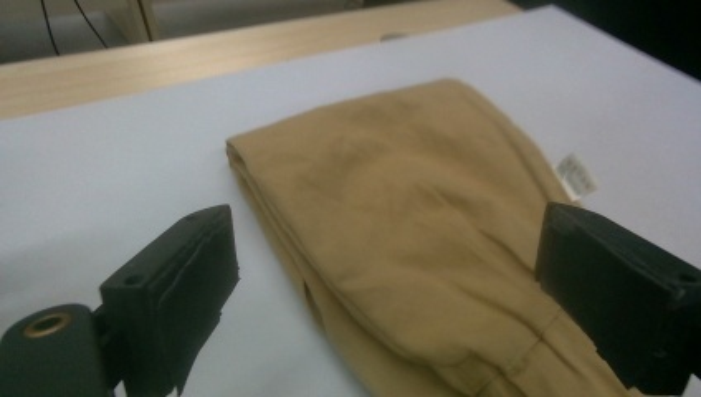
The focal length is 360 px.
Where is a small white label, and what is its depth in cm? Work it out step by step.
Pixel: (577, 181)
Edge pixels: (566, 159), (585, 194)
Apparent size = √((585 − 566)² + (194 − 159)²) = 40 px
True size ≈ 2.3 cm
Depth = focal length × true size / apparent size = 360 × 2.3 / 40 = 20.7 cm
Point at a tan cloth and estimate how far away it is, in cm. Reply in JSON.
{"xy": [400, 186], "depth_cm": 19.7}
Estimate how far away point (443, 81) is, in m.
0.266
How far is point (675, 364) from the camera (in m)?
0.063
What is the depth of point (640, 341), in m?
0.066
